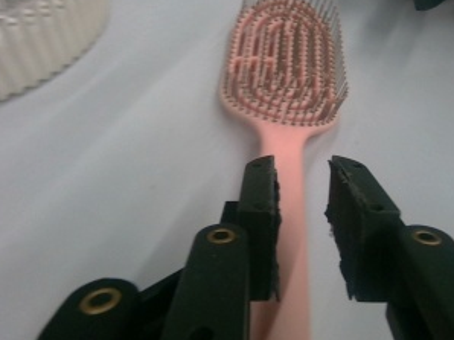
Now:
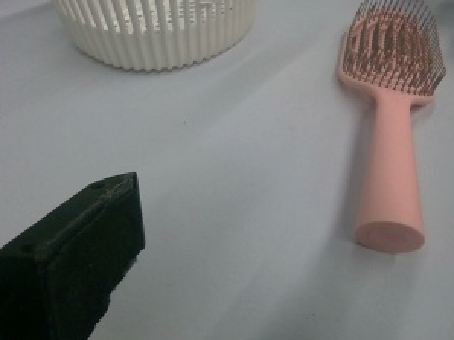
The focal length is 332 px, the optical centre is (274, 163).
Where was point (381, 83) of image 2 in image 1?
[268, 112]
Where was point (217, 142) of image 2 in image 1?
[42, 227]
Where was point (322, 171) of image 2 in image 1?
hidden
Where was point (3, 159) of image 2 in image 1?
out of view
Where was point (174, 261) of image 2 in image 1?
out of view
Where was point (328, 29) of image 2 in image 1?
[212, 24]
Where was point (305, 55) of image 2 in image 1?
[179, 67]
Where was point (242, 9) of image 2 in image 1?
[74, 16]
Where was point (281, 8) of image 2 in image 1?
out of view
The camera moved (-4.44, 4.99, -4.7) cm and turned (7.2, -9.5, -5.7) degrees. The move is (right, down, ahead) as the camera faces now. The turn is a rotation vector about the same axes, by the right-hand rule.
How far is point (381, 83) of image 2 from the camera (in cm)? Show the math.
Match in image 1: (268, 112)
Lens distortion: small
Without the rotation = (268, 112) rotated by (-7.2, 9.5, 5.7) degrees = (326, 156)
Disparity in y = 156 - 83 = 73 px
Pixels from centre = 156 - 163 = -7 px
Depth = (focal length * move down - pixels from centre * move ahead) / disparity = (332 * 4.99 - (-7) * (-4.7)) / 73 = (1656.68 - 32.9) / 73 = 1623.78 / 73 = 22.2 cm
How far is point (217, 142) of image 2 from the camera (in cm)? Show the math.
Match in image 1: (42, 227)
Lens distortion: small
Without the rotation = (42, 227) rotated by (-7.2, 9.5, 5.7) degrees = (105, 244)
Disparity in x = 105 - 217 = -112 px
Pixels from centre = 105 - 274 = -169 px
Depth = (focal length * move right - pixels from centre * move ahead) / disparity = (332 * (-4.44) - (-169) * (-4.7)) / (-112) = (-1474.08 - 794.3) / (-112) = -2268.38 / (-112) = 20.3 cm
